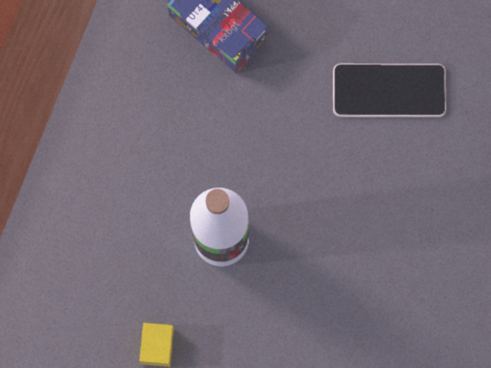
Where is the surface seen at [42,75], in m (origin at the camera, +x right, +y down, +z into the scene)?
(-0.354, -0.189, 3.673)

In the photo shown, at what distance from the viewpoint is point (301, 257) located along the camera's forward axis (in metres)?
2.937

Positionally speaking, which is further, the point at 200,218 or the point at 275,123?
the point at 275,123

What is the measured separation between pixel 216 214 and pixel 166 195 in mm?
305

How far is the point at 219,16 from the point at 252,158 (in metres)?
0.205

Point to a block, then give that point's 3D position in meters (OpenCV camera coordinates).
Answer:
(156, 344), at (-0.121, 0.219, 2.875)

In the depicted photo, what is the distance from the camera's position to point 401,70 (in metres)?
2.978

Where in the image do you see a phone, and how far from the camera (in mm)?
(389, 90), 2973 mm

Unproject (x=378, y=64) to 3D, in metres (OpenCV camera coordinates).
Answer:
(0.188, -0.169, 2.980)

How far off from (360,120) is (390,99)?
5.2cm

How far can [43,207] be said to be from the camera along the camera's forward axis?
9.688ft

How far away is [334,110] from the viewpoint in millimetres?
2969

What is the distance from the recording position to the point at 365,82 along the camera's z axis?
297.6 centimetres

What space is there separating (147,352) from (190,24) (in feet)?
1.511

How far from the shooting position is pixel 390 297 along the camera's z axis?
115.18 inches

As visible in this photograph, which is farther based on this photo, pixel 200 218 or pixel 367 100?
pixel 367 100

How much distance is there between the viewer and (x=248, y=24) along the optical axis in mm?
2928

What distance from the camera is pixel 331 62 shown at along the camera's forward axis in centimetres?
299.0
